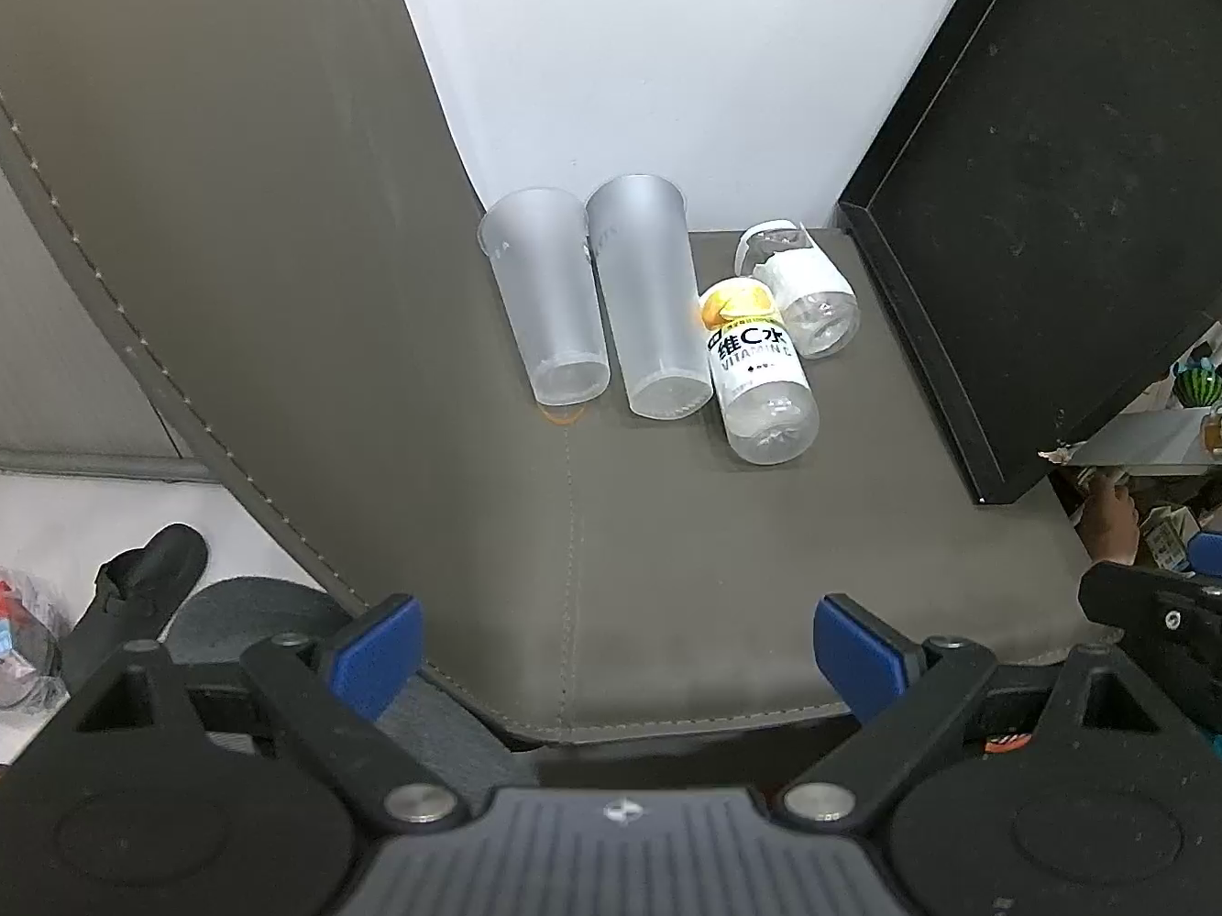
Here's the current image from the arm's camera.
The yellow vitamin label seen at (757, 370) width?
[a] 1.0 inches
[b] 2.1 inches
[b]
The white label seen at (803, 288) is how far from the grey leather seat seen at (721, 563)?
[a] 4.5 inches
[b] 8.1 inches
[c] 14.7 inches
[b]
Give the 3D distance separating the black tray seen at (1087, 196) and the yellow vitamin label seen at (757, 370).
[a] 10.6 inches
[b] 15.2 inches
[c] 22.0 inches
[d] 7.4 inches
[a]
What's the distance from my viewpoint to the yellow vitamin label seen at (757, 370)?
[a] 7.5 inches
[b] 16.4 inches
[b]
